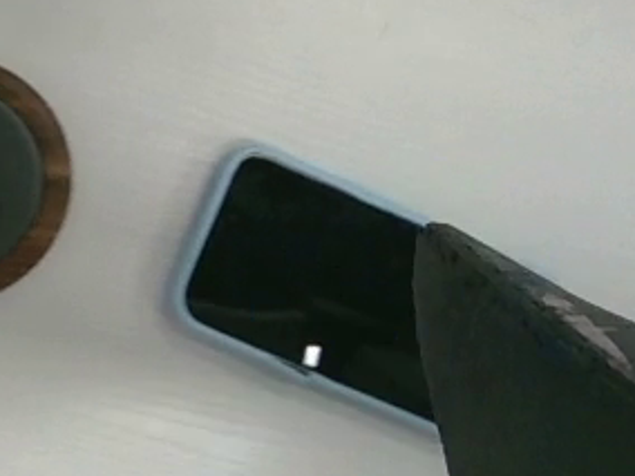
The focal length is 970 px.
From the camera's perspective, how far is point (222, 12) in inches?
14.78

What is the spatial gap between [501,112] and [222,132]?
11.7 centimetres

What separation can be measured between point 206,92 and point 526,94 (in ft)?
0.438

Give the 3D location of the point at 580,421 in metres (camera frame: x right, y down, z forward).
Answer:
(0.024, 0.017, 0.101)

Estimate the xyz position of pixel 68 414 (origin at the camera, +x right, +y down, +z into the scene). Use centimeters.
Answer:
(-9.6, 6.8, 37.0)

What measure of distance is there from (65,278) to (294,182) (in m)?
0.095

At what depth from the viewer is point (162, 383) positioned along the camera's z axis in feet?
1.247

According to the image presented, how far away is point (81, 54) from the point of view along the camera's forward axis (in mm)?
361

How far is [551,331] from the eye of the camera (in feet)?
0.354

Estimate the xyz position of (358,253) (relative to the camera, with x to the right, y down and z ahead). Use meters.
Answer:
(0.014, 0.005, 0.388)

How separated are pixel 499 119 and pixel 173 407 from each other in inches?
6.93

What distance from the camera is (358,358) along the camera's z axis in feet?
1.284

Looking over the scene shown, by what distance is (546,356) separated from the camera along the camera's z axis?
10.8 cm

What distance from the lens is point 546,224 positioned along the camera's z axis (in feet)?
1.383

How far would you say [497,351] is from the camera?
12.1 cm

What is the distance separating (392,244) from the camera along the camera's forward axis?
0.391 meters
